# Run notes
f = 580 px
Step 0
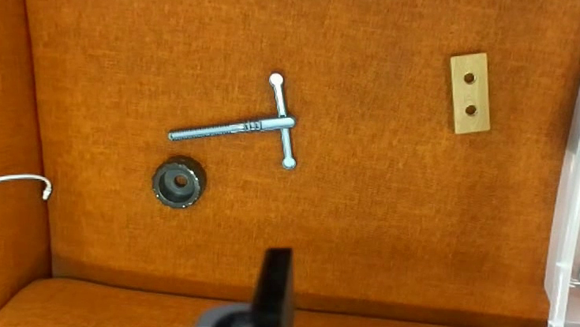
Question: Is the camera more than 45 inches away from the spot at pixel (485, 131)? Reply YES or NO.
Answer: NO.

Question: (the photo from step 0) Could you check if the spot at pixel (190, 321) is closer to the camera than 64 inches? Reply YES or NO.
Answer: YES.

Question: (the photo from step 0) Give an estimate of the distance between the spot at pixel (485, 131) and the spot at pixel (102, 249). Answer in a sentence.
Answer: distance from the spot at pixel (485, 131) to the spot at pixel (102, 249) is roughly 20.0 inches

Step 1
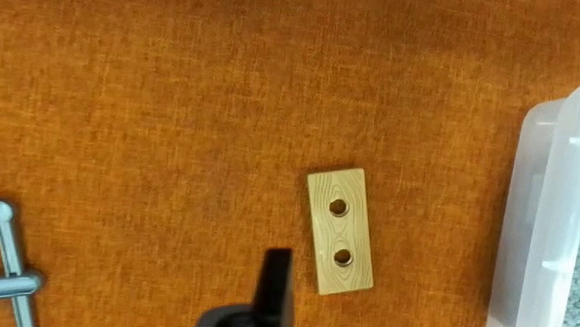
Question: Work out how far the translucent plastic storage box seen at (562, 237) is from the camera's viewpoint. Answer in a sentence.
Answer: Measured from the camera, the translucent plastic storage box seen at (562, 237) is 11.2 inches away.

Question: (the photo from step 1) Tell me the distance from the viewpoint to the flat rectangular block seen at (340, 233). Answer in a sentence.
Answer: The camera's distance to the flat rectangular block seen at (340, 233) comes out to 16.2 inches.

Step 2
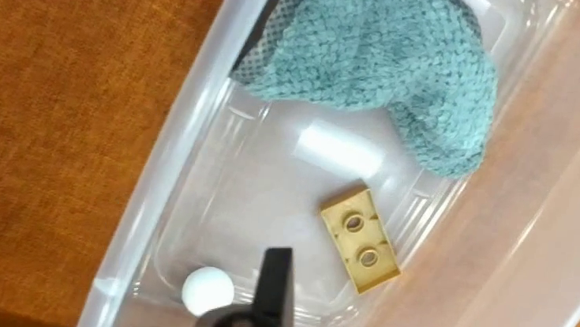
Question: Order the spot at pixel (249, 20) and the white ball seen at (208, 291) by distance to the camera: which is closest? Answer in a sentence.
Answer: Looking at the spot at pixel (249, 20) and the white ball seen at (208, 291), the camera sits closer to the spot at pixel (249, 20).

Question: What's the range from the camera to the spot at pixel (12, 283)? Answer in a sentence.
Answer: The spot at pixel (12, 283) lies at roughly 16.2 inches from the camera.

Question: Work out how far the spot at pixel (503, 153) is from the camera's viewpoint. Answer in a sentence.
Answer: Along the camera's viewing axis, the spot at pixel (503, 153) is 16.2 inches out.

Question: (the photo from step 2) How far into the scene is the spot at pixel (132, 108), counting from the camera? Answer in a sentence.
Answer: The estimated depth of the spot at pixel (132, 108) from the camera is 15.0 inches.

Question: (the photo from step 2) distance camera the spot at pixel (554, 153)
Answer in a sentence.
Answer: Along the camera's viewing axis, the spot at pixel (554, 153) is 15.0 inches out.

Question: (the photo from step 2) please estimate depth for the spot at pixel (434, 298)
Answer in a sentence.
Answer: The depth of the spot at pixel (434, 298) is 16.8 inches.

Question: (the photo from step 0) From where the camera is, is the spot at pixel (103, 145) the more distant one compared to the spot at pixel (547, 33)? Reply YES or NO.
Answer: YES.

